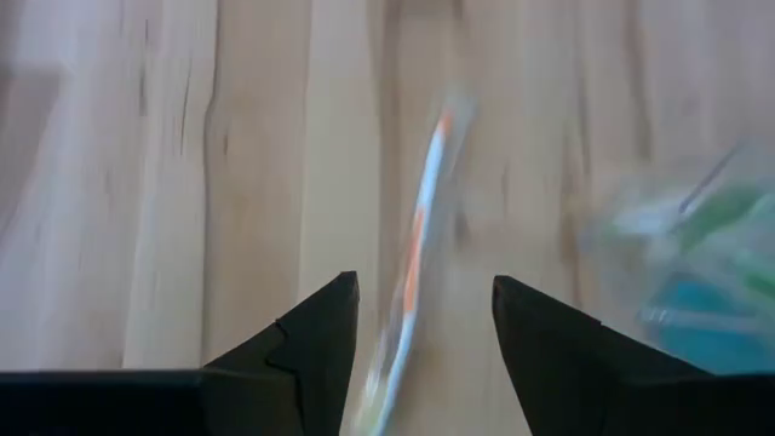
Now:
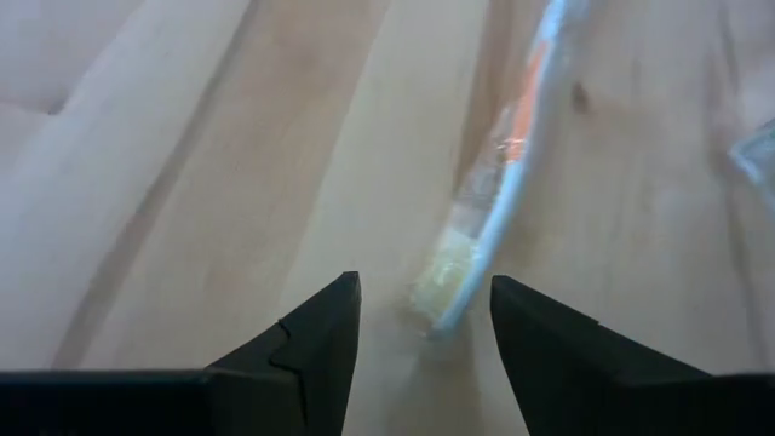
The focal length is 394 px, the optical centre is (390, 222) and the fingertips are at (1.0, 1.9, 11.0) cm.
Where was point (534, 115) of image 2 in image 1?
[419, 271]
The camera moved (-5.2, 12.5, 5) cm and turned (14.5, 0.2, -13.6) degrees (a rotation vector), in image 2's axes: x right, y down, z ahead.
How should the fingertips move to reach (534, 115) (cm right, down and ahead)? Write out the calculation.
Same point in image 1: (419, 271)
Lens distortion: small
Without the rotation = (419, 271) rotated by (-14.5, -0.2, 13.6) degrees = (394, 383)
Disparity in y = 383 - 115 = 268 px
Pixels from centre = 383 - 222 = 161 px
Depth = (focal length · move down - pixels from centre · move ahead) / disparity = (394 · 12.5 - 161 · 5) / 268 = (4925 - 805) / 268 = 4120 / 268 = 15.4 cm
Right of the camera = (x - centre x) · depth / focal length = (534 - 390) · 15.4 / 394 = 5.6 cm
Down from the camera = (y - centre y) · depth / focal length = (115 - 222) · 15.4 / 394 = -4.2 cm
Offset = (right, down, depth) - fingertips = (5.6, -4.2, 15.4) - (1.0, 1.9, 11.0) = (4.6, -6.1, 4.4) cm
Between the fingers? no
